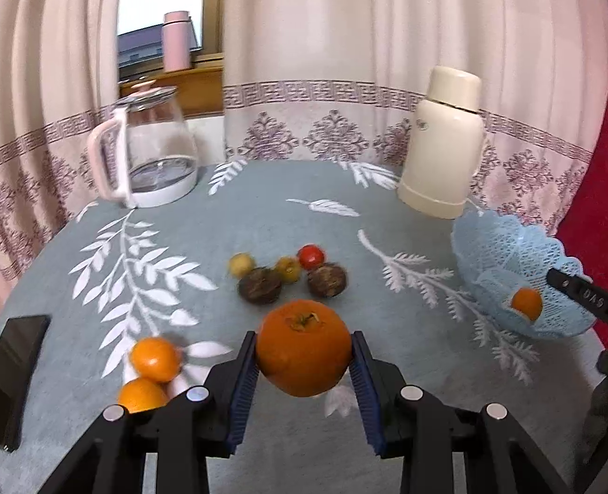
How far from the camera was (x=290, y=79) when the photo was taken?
0.543 metres

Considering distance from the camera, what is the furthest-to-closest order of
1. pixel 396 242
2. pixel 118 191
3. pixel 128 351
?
pixel 118 191, pixel 396 242, pixel 128 351

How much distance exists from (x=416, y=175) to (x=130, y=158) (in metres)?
0.464

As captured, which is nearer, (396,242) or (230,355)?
(230,355)

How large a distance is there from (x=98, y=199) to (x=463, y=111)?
0.653m

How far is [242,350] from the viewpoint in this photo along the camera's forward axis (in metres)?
0.099

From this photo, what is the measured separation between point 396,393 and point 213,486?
5.77 inches

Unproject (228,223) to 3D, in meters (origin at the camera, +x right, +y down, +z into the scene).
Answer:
(-0.103, -0.033, 0.384)

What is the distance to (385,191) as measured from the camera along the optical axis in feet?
1.652

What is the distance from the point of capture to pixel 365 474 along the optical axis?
0.141 meters

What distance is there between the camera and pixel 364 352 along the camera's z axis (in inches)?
3.82

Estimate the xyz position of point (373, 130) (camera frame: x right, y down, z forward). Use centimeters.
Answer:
(15.6, -26.4, 59.8)

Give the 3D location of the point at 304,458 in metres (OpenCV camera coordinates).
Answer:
(0.000, 0.138, 0.152)

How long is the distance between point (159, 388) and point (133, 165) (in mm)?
371

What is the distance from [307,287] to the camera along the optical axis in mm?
289

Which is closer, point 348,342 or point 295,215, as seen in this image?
point 348,342

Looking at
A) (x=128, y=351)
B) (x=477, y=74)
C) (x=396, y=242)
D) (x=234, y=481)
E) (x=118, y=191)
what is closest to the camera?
(x=234, y=481)

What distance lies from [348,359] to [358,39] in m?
0.619

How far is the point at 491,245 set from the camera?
13.36 inches

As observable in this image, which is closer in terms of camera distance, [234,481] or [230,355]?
[234,481]

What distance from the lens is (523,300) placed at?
0.790 feet

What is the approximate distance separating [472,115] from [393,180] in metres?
0.217

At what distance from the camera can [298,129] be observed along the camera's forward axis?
0.612 m
